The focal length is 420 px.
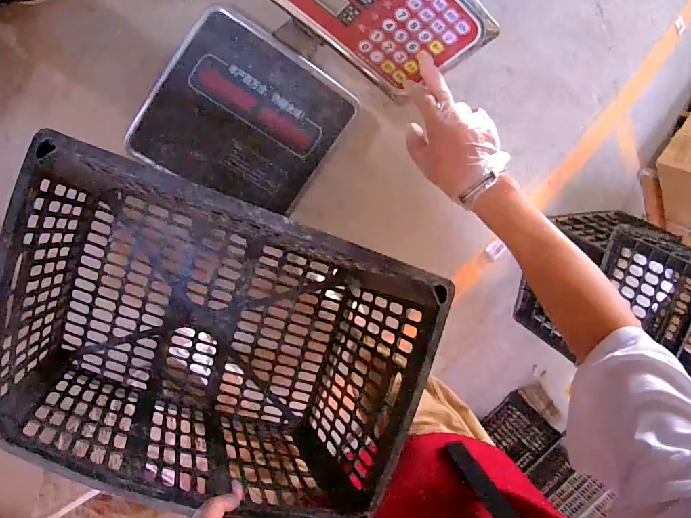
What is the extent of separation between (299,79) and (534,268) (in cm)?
50.1

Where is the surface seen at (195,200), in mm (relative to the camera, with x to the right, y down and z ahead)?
(-234, -89, 615)

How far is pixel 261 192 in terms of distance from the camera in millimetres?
728

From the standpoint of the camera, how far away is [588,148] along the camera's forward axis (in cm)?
112.2

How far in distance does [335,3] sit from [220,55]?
30.6 centimetres

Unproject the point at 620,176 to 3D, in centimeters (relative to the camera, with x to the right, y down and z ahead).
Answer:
(98.2, -28.0, 123.4)

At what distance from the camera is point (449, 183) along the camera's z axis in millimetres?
415

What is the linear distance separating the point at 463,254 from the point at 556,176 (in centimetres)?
38.6

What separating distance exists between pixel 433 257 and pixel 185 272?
665 mm

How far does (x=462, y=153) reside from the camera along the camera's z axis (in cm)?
39.6

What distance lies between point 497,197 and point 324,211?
0.556 m

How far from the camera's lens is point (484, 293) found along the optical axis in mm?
1192

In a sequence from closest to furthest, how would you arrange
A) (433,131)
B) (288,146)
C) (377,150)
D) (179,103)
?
1. (433,131)
2. (179,103)
3. (288,146)
4. (377,150)

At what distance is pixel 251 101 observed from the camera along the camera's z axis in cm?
65.3

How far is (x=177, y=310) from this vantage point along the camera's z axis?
63.4 centimetres

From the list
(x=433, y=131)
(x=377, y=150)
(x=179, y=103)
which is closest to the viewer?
(x=433, y=131)

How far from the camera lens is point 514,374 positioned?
1387mm

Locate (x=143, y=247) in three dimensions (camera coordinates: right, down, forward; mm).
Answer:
(-318, -14, 603)

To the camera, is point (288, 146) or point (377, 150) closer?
point (288, 146)

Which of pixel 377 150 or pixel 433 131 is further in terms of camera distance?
pixel 377 150

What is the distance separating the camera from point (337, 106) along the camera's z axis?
2.289 ft

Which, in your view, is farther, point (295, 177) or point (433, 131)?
point (295, 177)

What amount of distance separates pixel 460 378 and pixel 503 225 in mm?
1057
